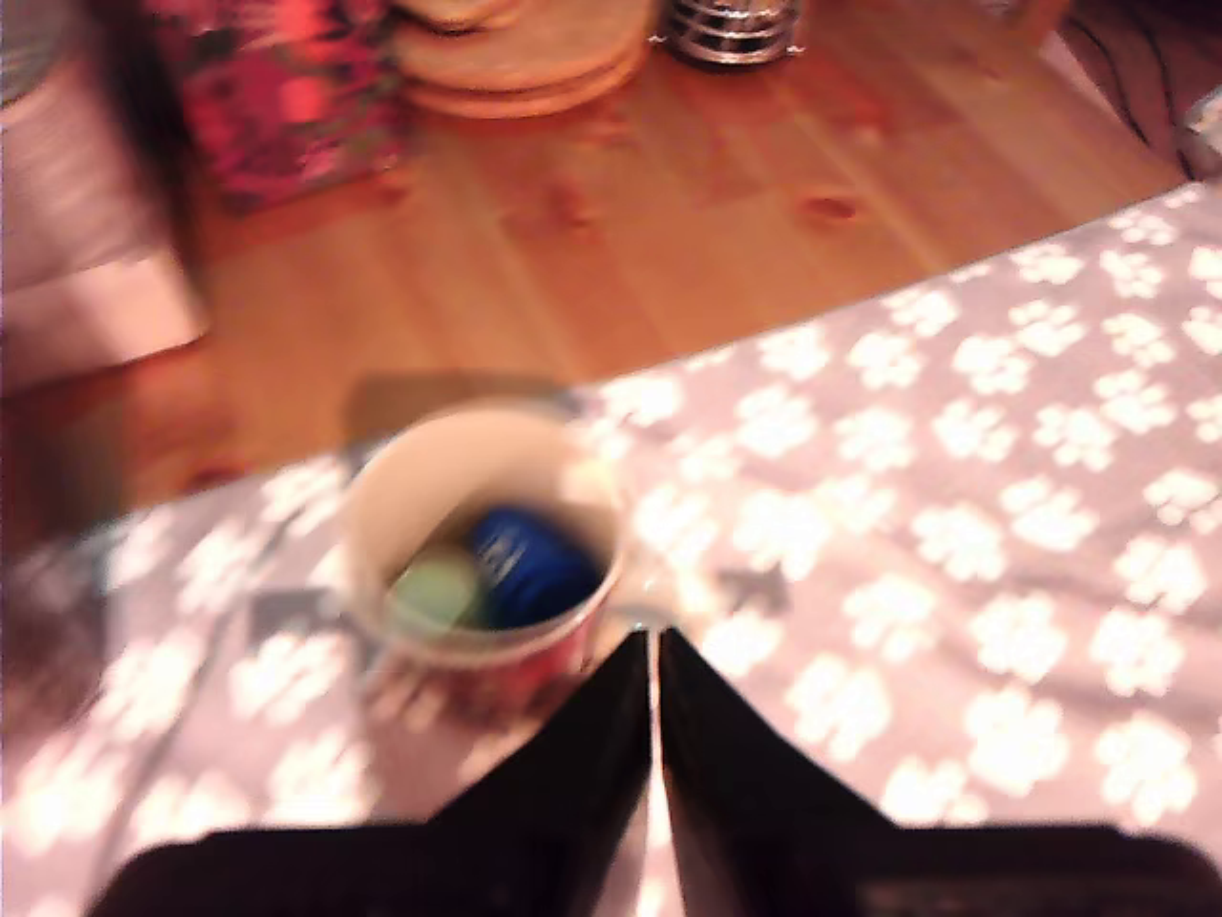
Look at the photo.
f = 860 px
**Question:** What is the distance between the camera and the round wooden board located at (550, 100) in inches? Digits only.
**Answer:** 18.7

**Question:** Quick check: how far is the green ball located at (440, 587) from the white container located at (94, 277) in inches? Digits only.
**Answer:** 7.6

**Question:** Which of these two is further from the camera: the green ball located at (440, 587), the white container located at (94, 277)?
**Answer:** white container

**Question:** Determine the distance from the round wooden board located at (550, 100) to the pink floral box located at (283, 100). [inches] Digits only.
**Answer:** 5.7

